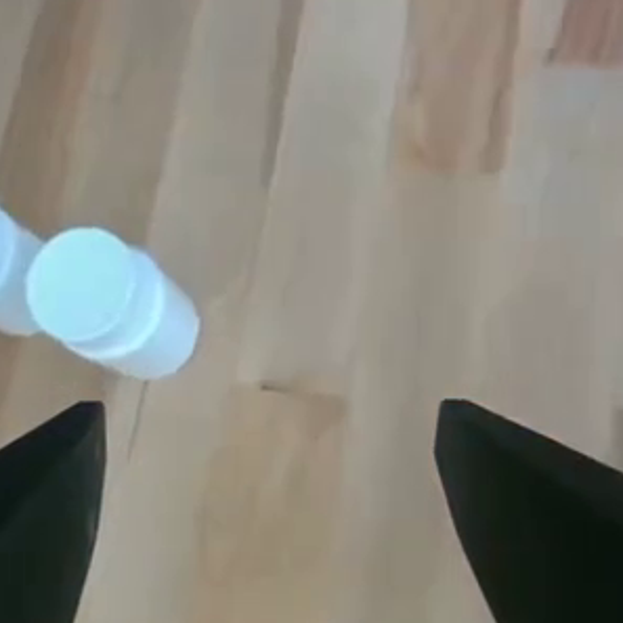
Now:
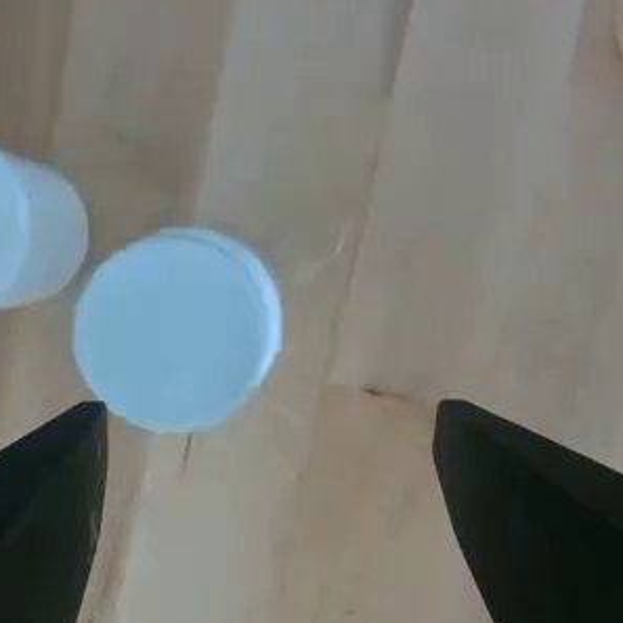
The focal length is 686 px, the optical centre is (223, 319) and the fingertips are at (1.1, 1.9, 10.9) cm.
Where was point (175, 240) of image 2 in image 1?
[98, 232]
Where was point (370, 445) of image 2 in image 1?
[266, 429]
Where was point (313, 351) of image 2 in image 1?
[222, 358]
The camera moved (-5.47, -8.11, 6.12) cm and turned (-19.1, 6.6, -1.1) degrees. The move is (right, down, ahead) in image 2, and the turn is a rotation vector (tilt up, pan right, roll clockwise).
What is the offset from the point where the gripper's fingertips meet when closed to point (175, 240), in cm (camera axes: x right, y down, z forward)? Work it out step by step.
Same point in image 1: (98, 232)
Lens distortion: small
Corrected for the turn = (98, 232) rotated by (19.1, -6.6, 1.1) degrees = (-1, -31)
Parallax in y = -31 − 240 = -271 px
Pixels from centre = -31 − 319 = -350 px
Depth = (focal length × move down − pixels from centre × move ahead) / parallax = (686 × (-8.11) − (-350) × 6.12) / (-271) = (-5563.46 − (-2142)) / (-271) = -3421.46 / (-271) = 12.6 cm
Right of the camera = (x − centre x) × depth / focal length = (175 − 223) × 12.6 / 686 = -0.9 cm
Down from the camera = (y − centre y) × depth / focal length = (240 − 319) × 12.6 / 686 = -1.5 cm
From the fingertips = (right, down, depth) − fingertips = (-0.9, -1.5, 12.6) − (1.1, 1.9, 10.9) = (-2.0, -3.4, 1.7) cm
Between the fingers? no
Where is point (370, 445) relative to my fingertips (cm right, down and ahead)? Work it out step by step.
Same point in image 1: (266, 429)
Lens distortion: small
Corrected for the turn = (266, 429) rotated by (19.1, -6.6, 1.1) degrees = (186, 198)
Parallax in y = 198 − 445 = -247 px
Pixels from centre = 198 − 319 = -121 px
Depth = (focal length × move down − pixels from centre × move ahead) / parallax = (686 × (-8.11) − (-121) × 6.12) / (-247) = (-5563.46 − (-740.52)) / (-247) = -4822.94 / (-247) = 19.5 cm
Right of the camera = (x − centre x) × depth / focal length = (370 − 223) × 19.5 / 686 = 4.2 cm
Down from the camera = (y − centre y) × depth / focal length = (445 − 319) × 19.5 / 686 = 3.6 cm
From the fingertips = (right, down, depth) − fingertips = (4.2, 3.6, 19.5) − (1.1, 1.9, 10.9) = (3.1, 1.7, 8.6) cm
Between the fingers? no
